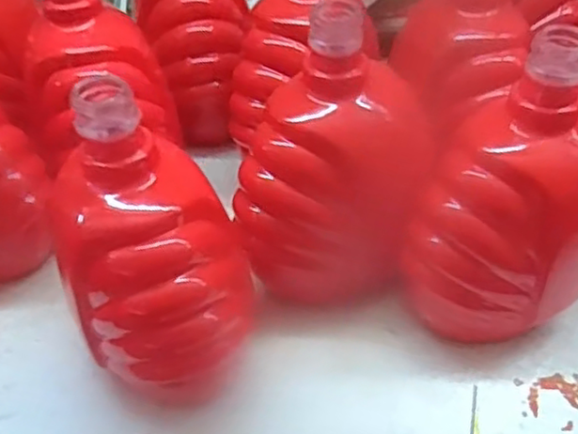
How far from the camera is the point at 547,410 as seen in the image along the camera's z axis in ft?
1.092

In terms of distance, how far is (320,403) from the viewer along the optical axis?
0.344 m

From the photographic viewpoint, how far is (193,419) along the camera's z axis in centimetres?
34.4

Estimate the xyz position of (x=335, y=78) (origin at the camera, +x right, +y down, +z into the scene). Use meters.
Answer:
(0.024, -0.067, 0.333)

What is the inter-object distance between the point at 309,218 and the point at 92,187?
11.4 cm

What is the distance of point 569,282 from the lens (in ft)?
1.155

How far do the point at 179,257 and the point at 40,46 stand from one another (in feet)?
0.620

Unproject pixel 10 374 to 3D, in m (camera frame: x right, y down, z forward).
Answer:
(-0.163, 0.094, 0.376)

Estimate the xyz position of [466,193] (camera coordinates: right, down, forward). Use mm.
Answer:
(87, -10, 317)

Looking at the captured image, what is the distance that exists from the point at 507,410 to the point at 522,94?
6.45 inches

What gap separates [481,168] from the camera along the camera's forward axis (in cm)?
31.4

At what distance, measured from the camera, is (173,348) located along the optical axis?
0.994 feet

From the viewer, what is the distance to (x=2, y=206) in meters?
0.385

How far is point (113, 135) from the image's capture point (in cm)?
28.1

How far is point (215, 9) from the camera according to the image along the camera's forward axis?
475 millimetres

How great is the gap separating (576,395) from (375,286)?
126 millimetres
